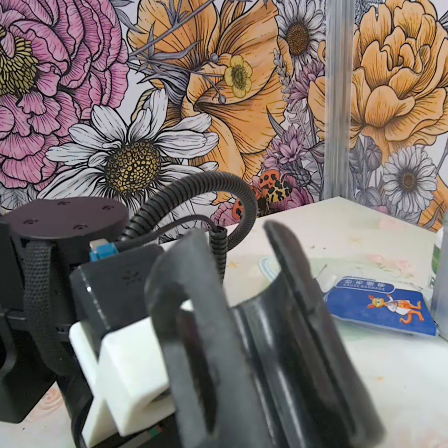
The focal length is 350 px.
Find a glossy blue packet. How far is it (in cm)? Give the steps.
Pixel: (364, 301)
Endpoints: (379, 327), (388, 283)
Apparent span = sqrt((388 - 379)**2 + (327 - 283)**2) = 45 px
Real span ~ 5.1 cm
Depth = focal length * real span / apparent span = 350 * 5.1 / 45 = 39.7 cm
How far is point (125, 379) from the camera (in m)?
0.095
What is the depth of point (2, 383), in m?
0.207
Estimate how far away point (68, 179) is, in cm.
58.8
